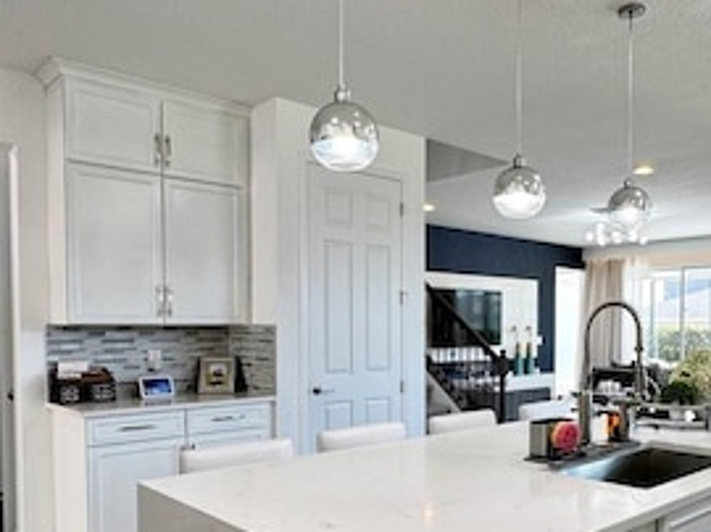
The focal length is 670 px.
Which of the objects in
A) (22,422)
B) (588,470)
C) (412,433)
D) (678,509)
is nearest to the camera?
(678,509)

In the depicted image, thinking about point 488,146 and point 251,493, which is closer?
point 251,493

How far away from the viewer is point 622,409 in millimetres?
2359

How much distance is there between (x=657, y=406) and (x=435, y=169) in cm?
373

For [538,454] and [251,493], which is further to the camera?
[538,454]

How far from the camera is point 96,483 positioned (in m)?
3.76

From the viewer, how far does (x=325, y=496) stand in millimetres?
1737

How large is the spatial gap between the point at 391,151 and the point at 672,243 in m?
6.96

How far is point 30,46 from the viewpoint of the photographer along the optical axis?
3.89 m

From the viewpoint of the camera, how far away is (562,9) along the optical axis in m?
3.02

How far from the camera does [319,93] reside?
433cm

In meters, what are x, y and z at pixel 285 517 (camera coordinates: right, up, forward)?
(-0.15, -0.59, 1.54)

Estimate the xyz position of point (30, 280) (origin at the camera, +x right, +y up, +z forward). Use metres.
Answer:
(-1.79, -0.13, 4.23)

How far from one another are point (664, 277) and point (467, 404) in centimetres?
548

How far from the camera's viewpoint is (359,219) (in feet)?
15.5

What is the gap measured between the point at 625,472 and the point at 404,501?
1.03 m

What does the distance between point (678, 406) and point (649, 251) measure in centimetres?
837

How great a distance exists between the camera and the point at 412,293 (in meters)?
4.93

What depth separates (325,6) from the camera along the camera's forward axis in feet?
10.4

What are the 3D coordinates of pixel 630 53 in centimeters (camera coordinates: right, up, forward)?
(145, 107, 343)

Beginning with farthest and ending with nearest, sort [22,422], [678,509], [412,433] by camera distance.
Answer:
[412,433] > [22,422] > [678,509]

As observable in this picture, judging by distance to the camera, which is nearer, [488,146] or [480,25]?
[480,25]

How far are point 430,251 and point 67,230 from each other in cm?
591
